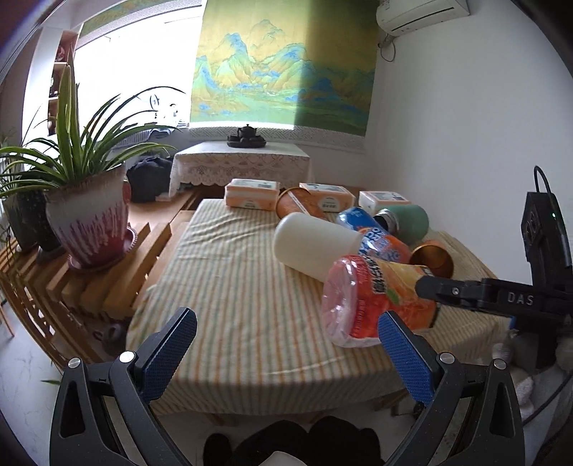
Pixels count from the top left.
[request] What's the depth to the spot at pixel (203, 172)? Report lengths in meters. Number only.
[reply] 1.044
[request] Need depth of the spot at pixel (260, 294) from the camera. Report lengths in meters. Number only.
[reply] 0.252
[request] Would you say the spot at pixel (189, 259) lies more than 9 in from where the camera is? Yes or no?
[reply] Yes
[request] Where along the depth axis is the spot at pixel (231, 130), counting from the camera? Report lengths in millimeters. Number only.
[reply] 1521
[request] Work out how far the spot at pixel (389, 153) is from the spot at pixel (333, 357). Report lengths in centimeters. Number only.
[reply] 169.3
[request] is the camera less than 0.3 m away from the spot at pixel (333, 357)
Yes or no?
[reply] Yes
